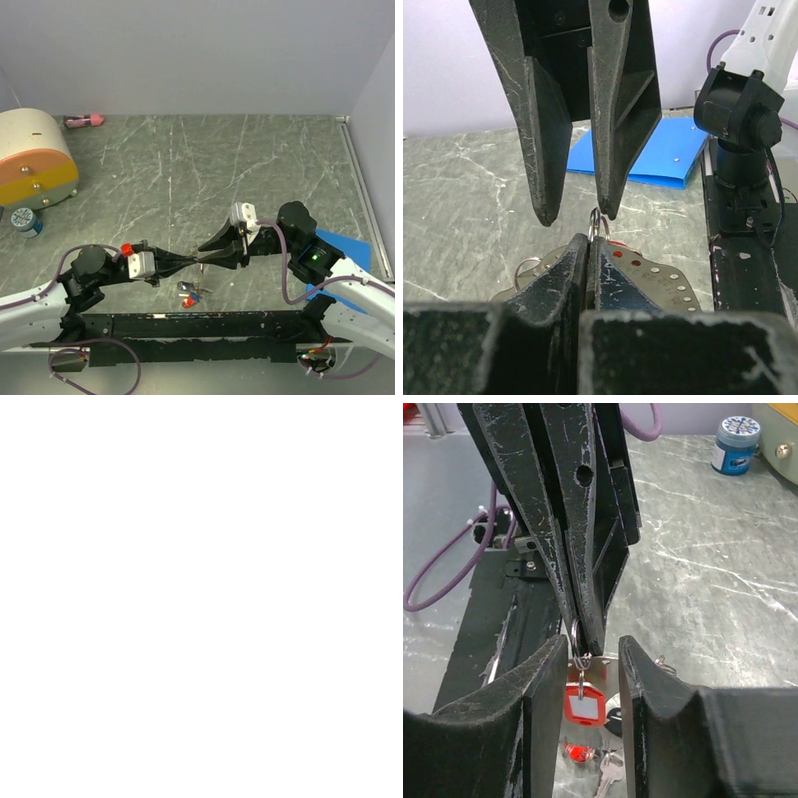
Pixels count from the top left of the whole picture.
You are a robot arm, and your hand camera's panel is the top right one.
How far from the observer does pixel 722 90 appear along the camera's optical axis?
1.242 feet

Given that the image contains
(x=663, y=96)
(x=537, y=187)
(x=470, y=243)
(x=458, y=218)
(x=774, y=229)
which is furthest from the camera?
(x=663, y=96)

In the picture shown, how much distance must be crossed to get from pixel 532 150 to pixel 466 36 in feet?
2.196

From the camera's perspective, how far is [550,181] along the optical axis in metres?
0.149

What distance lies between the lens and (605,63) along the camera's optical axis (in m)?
0.137

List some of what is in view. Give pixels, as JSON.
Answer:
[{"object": "thin steel keyring", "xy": [595, 222]}]

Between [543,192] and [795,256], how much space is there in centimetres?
32.8

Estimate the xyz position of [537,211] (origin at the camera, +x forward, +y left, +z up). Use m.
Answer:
(0.143, 0.025, -0.006)

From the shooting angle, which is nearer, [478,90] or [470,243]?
[470,243]

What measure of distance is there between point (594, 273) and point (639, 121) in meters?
0.098

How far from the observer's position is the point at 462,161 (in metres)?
0.685

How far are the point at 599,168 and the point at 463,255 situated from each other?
1.322 feet

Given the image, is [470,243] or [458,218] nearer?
[470,243]

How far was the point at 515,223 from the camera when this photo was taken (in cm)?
51.2

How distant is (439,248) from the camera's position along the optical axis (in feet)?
1.660

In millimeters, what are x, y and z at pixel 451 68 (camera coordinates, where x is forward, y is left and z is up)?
(746, 311, 270)

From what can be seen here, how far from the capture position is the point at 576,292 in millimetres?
87

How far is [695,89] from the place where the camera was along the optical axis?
2.311 feet
